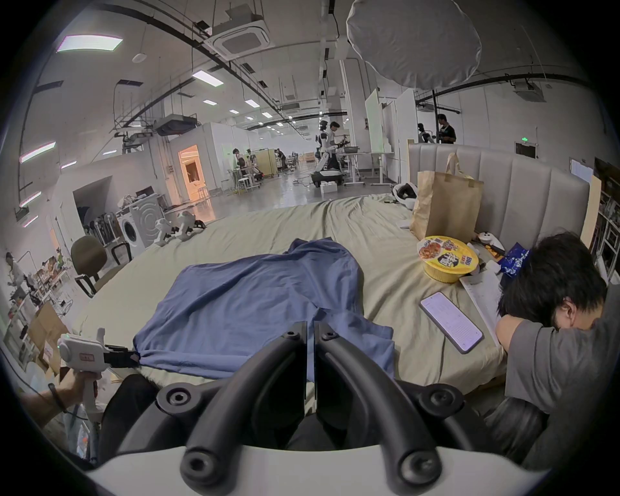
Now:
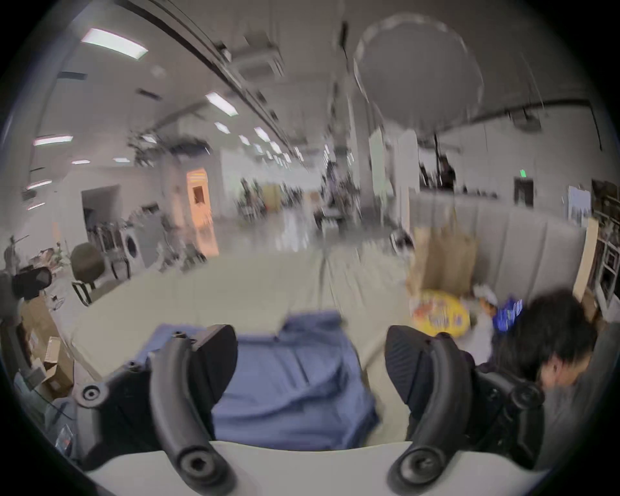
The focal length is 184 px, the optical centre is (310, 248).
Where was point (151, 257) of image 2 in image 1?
[151, 237]
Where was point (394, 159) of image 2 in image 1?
[391, 117]
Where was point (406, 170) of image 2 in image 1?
[404, 129]
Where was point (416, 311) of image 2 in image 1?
[423, 249]
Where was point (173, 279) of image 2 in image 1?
[175, 248]
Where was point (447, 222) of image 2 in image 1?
[450, 169]
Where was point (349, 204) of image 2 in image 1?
[347, 166]
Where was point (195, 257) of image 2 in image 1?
[195, 227]
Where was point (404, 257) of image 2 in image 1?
[406, 204]
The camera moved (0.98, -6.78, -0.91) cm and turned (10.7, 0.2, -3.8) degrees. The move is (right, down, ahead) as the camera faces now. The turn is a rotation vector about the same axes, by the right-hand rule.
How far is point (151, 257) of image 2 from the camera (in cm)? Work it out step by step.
In image 1: (151, 237)
Lens distortion: too large to triangulate
Depth ~ 205.3 cm
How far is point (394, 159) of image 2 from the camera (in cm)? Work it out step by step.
In image 1: (391, 117)
Lens distortion: too large to triangulate
Depth ~ 334.0 cm
